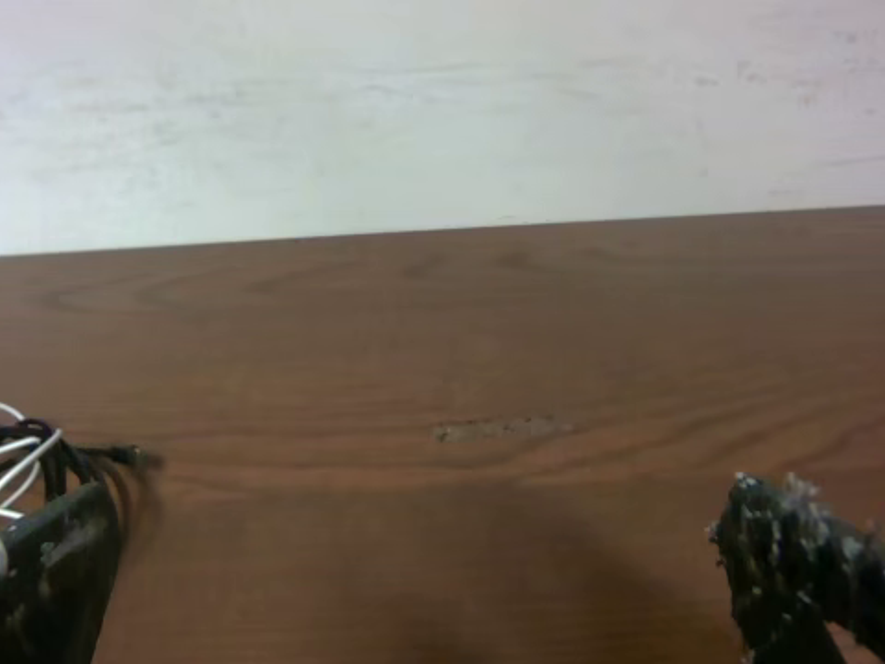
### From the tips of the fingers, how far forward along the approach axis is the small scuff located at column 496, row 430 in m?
It's 0.229 m.

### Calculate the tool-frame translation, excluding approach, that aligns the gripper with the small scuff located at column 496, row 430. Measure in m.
Shift 0.052 m right and 0.132 m down.

